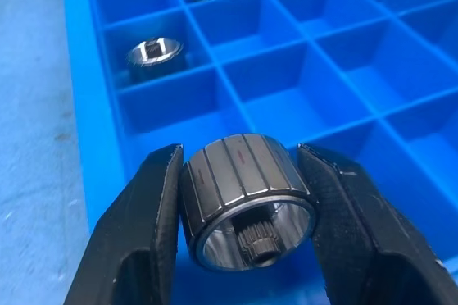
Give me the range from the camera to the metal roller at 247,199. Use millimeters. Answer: It's roughly 76 mm from the lens.
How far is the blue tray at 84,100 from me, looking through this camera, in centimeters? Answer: It's 12.2 cm away.
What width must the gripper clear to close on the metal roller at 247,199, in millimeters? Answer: About 32 mm across.
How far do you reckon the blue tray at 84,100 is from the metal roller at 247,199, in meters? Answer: Straight line: 0.077 m.
